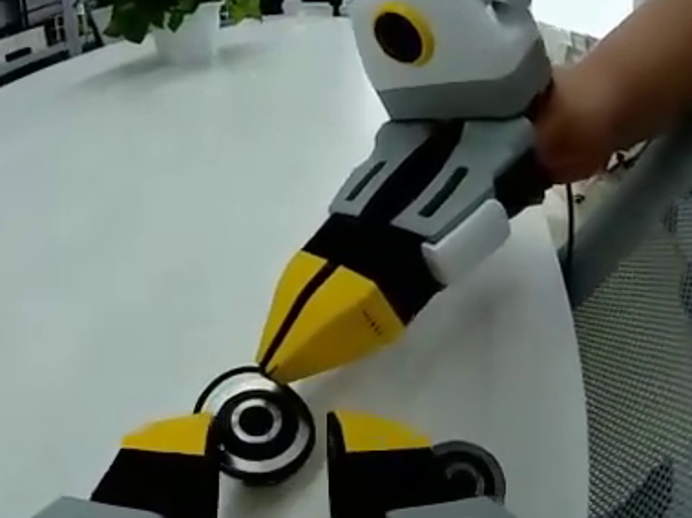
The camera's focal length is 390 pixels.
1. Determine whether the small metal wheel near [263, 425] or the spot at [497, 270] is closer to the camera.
The small metal wheel near [263, 425].
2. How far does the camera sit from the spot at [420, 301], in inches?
5.4 inches.
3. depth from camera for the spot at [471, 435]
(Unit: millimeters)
159 millimeters.
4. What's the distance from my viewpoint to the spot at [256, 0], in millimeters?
614 millimeters.
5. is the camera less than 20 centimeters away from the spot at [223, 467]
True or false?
True.
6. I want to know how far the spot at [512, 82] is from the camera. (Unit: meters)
0.124 meters.
